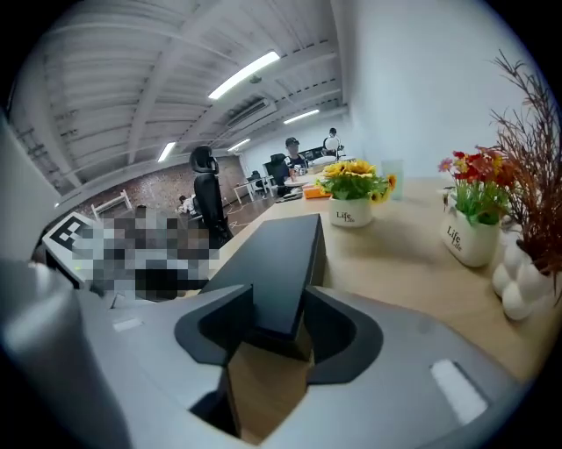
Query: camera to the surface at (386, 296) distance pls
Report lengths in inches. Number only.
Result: 5.6
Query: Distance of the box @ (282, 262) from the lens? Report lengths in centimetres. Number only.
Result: 12.9
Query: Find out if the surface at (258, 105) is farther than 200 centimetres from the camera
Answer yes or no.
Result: yes
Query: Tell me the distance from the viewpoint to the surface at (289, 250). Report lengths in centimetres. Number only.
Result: 14.1
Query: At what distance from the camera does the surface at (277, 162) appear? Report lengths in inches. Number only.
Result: 92.3
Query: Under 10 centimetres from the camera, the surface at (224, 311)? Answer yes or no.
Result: yes
